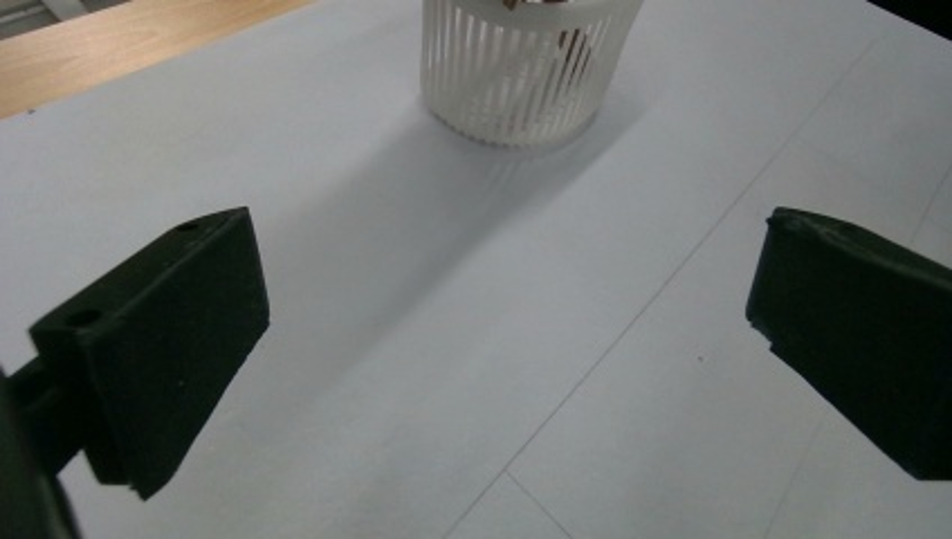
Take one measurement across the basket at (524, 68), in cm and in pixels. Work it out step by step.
Real size ≈ 11.0 cm
Edges: (420, 74), (614, 74)
Apparent size = 614 - 420 = 194 px
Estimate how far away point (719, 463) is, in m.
0.208
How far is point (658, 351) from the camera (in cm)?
23.2
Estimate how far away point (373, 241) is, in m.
0.243
